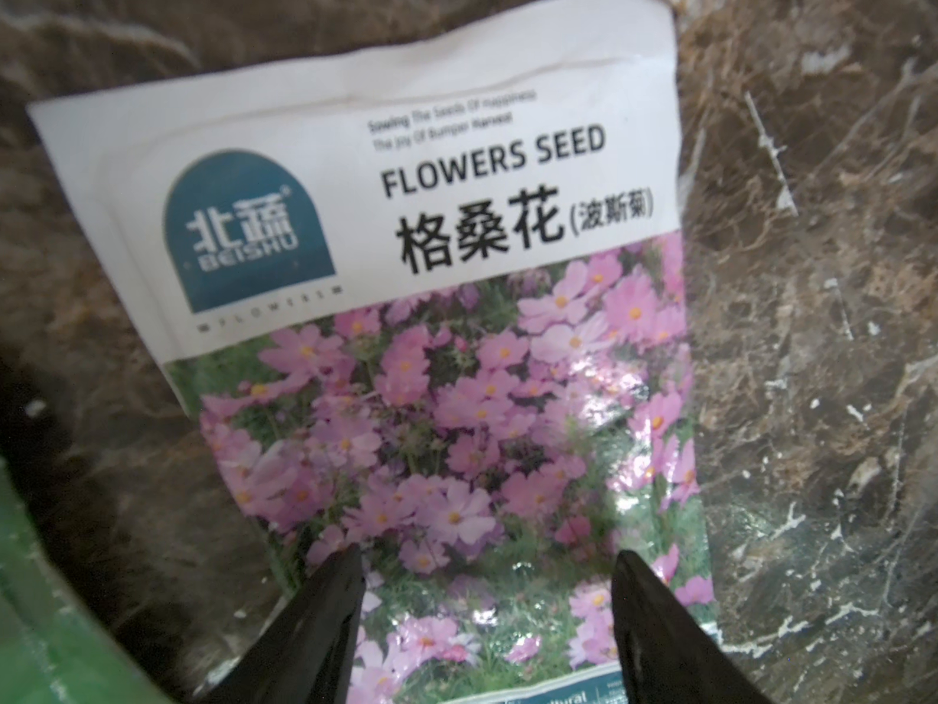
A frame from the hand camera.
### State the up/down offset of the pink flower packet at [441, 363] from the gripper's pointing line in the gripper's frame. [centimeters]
It's 4.8 centimetres up.

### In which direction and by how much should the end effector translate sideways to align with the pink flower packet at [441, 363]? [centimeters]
It's 0.8 centimetres to the left.

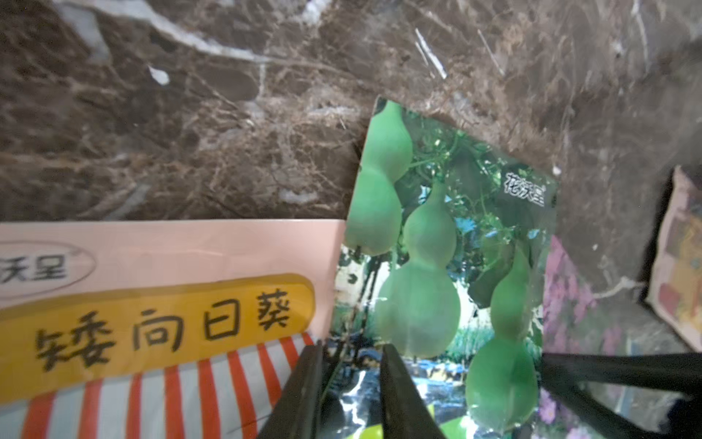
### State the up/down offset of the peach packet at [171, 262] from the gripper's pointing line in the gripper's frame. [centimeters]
It's 4.0 centimetres up.

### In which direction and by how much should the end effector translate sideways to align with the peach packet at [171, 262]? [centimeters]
It's 5.8 centimetres to the left.

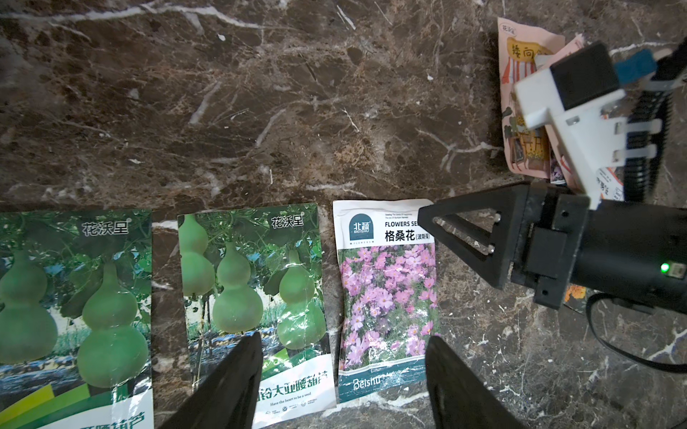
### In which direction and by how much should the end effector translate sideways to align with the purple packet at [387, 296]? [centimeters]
It's 4.6 centimetres to the right.

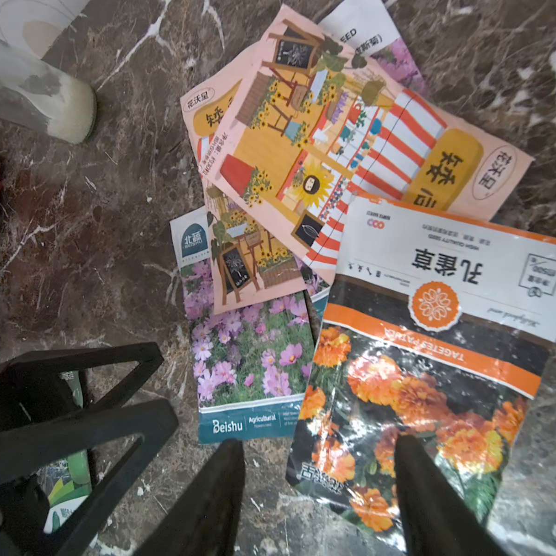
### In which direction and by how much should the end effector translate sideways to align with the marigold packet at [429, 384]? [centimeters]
It's 5.9 centimetres to the right.

